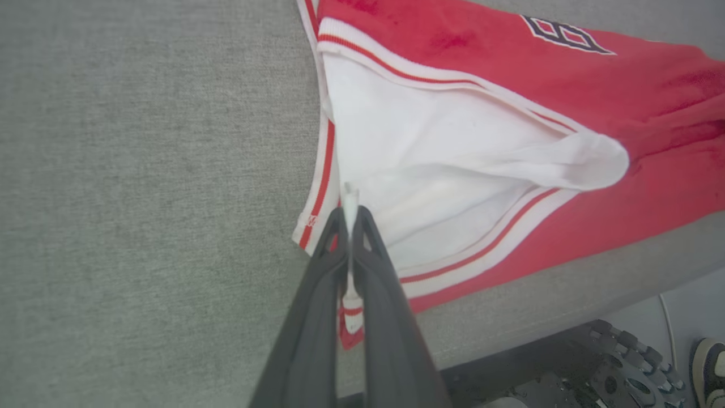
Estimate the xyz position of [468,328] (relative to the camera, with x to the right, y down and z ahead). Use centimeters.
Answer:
(6.3, 7.9, 16.3)

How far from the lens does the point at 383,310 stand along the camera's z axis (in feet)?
0.217

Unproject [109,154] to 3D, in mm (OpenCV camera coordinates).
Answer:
(-116, -18, 124)

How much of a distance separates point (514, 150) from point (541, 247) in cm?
6.3

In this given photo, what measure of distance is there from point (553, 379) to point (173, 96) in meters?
0.579

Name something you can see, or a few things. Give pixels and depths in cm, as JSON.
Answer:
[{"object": "white sleeve", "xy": [430, 147], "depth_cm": 14.9}]

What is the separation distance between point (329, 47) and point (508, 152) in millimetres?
114

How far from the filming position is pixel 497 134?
16.1 cm

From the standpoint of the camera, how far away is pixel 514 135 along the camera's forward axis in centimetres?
16.4

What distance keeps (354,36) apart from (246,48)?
0.058 meters

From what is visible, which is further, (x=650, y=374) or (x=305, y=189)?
(x=650, y=374)

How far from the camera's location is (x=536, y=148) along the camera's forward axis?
0.529ft

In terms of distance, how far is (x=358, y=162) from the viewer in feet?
0.448

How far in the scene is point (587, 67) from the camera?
0.184 meters

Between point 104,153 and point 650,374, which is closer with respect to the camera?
point 104,153

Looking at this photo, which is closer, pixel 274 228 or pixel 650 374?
pixel 274 228

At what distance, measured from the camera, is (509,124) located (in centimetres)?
16.4

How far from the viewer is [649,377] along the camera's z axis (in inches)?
14.82
